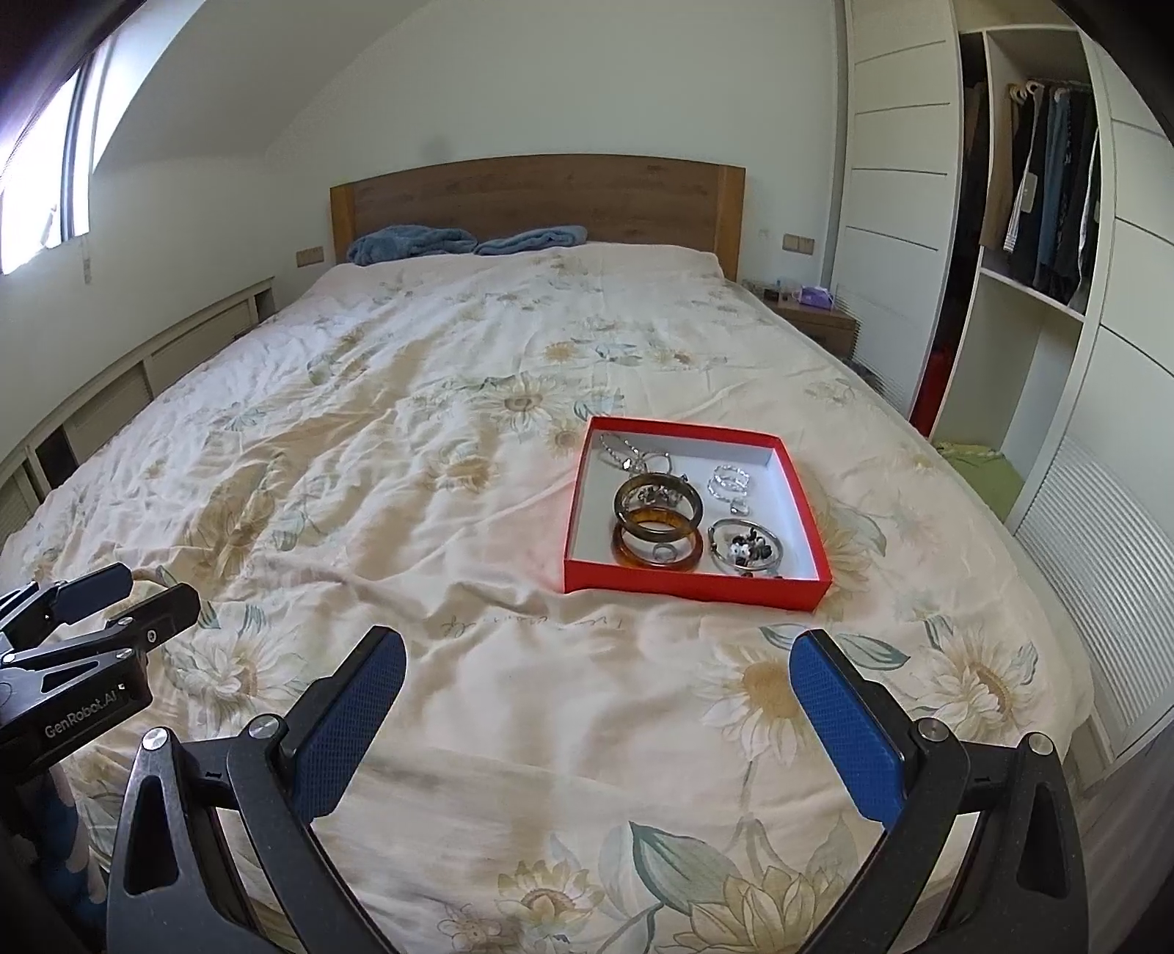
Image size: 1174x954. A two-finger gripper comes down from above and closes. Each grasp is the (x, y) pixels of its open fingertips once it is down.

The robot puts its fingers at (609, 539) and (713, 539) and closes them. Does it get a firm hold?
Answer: No

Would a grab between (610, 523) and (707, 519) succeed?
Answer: Yes

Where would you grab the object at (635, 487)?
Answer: [[607, 506], [709, 516]]

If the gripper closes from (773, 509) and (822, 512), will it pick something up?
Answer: Yes

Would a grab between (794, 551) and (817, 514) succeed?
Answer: No

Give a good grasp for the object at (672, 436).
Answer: [[773, 498], [815, 502]]

